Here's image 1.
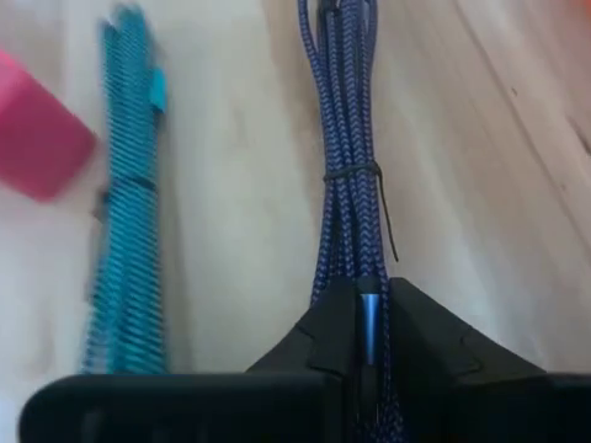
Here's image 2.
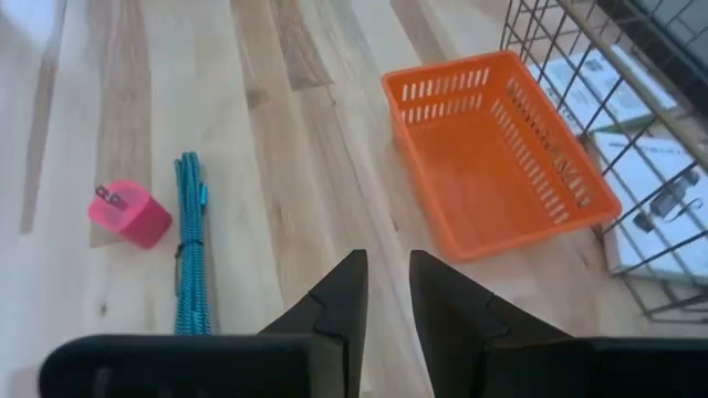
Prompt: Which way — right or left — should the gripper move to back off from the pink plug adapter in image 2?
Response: Right

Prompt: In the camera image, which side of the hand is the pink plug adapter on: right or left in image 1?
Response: Left

